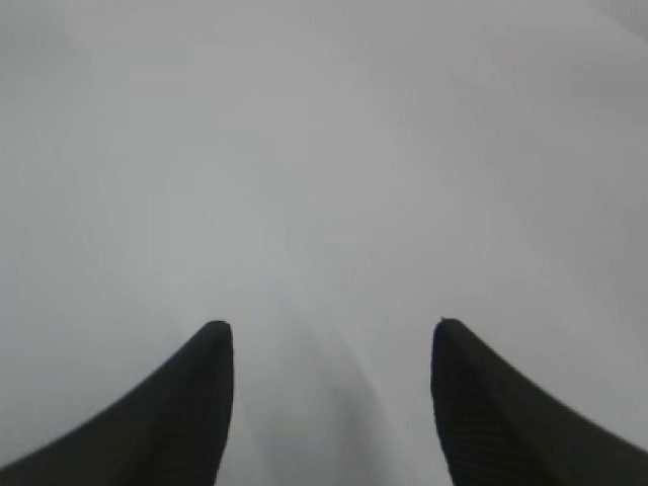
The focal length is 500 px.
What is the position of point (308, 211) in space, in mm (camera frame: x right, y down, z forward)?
(-7, -7, 209)

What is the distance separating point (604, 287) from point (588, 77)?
0.155 m

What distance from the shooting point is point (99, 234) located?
194 millimetres

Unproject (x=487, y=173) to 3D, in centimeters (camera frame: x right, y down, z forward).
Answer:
(7.6, -2.5, 23.2)

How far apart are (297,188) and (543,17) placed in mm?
234

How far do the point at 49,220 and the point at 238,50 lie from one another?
146 millimetres

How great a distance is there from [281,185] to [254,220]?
2.3cm

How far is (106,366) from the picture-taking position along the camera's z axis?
0.523 feet

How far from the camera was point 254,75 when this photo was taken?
0.890 feet

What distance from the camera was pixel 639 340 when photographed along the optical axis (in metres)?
0.178

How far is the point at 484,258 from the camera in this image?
19.8 centimetres

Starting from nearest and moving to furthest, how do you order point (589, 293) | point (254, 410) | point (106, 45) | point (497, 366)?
point (497, 366) → point (254, 410) → point (589, 293) → point (106, 45)

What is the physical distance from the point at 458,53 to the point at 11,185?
24.5cm

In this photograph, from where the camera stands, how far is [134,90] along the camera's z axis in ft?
0.838

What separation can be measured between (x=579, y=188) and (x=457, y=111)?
71 mm

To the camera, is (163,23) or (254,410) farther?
(163,23)

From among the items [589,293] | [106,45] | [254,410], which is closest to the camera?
[254,410]

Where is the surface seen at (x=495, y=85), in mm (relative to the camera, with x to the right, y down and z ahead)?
(96, -79, 280)

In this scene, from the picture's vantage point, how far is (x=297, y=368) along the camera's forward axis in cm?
16.3

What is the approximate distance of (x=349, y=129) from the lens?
24.7cm

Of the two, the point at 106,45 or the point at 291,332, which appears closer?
the point at 291,332

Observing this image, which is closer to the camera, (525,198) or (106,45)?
(525,198)

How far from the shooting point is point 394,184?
22.3 centimetres
